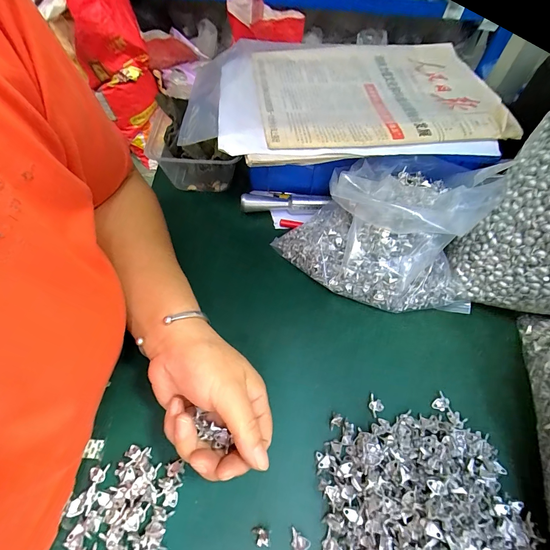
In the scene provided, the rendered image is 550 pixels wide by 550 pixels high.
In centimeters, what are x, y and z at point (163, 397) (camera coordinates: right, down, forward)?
(-8.3, 9.2, 23.0)

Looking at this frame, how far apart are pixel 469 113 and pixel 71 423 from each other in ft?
1.52

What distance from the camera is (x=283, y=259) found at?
0.35 meters

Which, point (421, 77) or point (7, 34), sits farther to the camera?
point (421, 77)

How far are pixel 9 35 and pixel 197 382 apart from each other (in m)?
0.21

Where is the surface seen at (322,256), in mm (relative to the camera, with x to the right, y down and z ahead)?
(50, -19, 321)

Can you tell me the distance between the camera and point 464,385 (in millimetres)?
286

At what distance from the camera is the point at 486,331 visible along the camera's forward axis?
1.039 feet

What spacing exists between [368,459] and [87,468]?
0.689ft

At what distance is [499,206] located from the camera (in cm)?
28.3

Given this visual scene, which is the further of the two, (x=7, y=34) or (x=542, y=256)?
(x=542, y=256)

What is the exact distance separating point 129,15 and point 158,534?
1.75 m

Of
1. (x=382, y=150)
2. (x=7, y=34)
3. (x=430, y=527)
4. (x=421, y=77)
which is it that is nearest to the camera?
(x=7, y=34)

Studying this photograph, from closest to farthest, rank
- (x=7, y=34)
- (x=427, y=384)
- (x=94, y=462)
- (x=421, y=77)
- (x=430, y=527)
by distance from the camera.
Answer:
(x=7, y=34), (x=430, y=527), (x=94, y=462), (x=427, y=384), (x=421, y=77)

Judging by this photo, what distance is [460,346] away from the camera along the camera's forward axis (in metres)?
0.31

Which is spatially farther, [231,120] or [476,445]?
[231,120]

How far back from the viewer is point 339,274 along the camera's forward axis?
0.32m

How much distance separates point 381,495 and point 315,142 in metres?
0.30

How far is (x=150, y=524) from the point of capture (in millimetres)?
211

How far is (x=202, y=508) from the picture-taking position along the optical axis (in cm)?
22.4

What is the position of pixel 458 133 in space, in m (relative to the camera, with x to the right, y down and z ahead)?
(0.188, -0.145, 0.316)

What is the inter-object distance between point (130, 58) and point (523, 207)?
1.54 m

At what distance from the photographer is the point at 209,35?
183.8 centimetres
